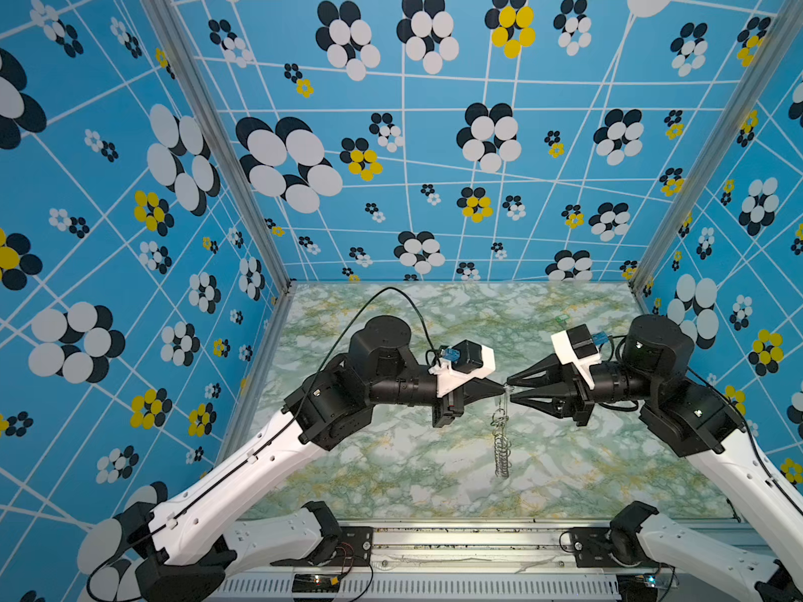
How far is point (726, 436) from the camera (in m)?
0.44
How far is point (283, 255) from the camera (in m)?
1.17
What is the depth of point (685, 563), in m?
0.56
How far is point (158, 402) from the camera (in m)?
0.72
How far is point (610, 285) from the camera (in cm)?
122.3
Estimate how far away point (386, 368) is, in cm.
44.3
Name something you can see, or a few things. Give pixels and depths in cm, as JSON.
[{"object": "aluminium base rail", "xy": [520, 564], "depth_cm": 73.3}]
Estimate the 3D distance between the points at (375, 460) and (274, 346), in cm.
47.6
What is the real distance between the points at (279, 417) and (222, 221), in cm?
70.7
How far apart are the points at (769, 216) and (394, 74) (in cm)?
85.1
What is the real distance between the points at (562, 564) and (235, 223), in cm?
110.9
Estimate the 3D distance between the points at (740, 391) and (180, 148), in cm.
135.1
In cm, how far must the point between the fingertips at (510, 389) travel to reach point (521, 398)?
2.3
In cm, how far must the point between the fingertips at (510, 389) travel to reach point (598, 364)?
12.7
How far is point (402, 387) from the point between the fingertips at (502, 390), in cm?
15.2
